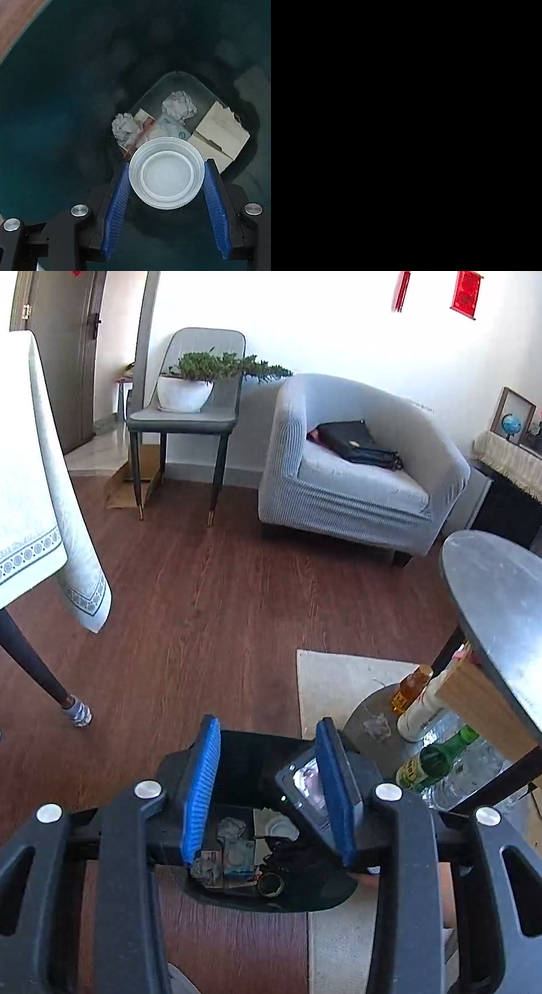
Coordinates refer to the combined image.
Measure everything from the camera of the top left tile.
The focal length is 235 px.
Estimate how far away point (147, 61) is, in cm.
32.7
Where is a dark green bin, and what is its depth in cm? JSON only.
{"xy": [45, 114], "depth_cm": 19.8}
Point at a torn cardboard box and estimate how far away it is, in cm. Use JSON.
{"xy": [224, 132], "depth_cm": 34.1}
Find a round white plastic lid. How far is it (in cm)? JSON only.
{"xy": [166, 170], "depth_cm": 12.3}
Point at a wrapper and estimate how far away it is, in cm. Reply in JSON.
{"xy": [167, 125], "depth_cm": 35.3}
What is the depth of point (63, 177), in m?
0.213
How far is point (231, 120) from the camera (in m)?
0.345
